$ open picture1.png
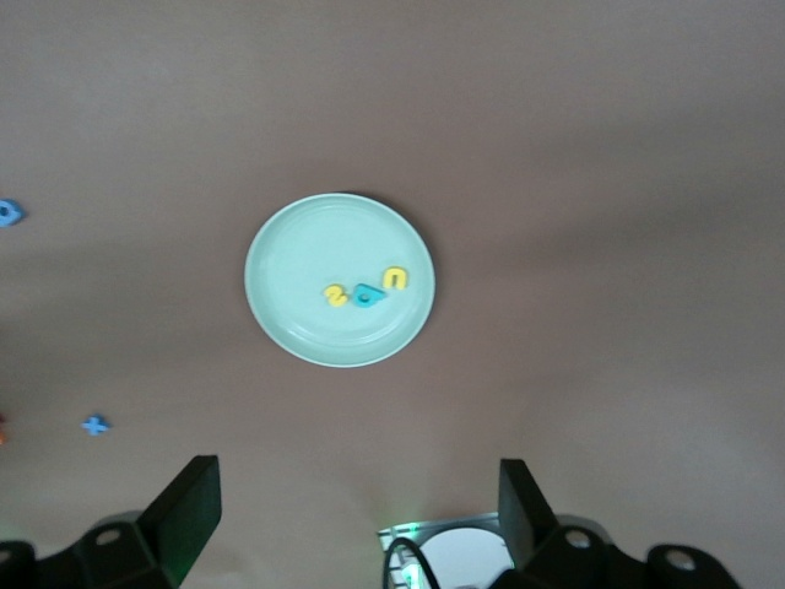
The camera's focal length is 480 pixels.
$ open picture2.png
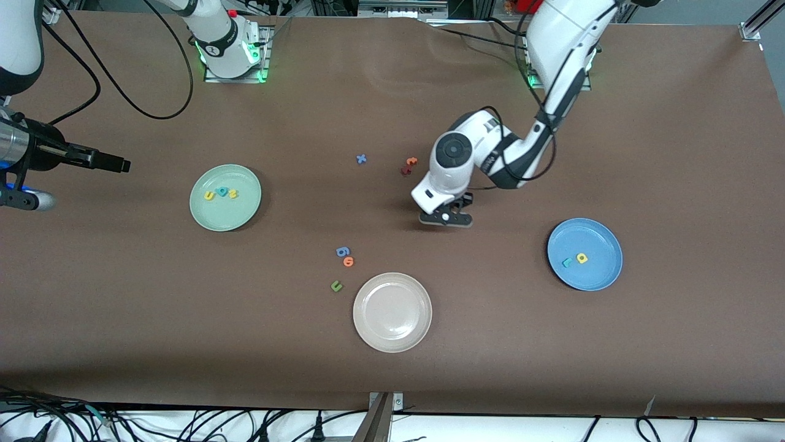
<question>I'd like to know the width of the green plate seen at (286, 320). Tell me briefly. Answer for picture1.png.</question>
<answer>In reality, the green plate seen at (286, 320) is 7.9 inches wide.</answer>
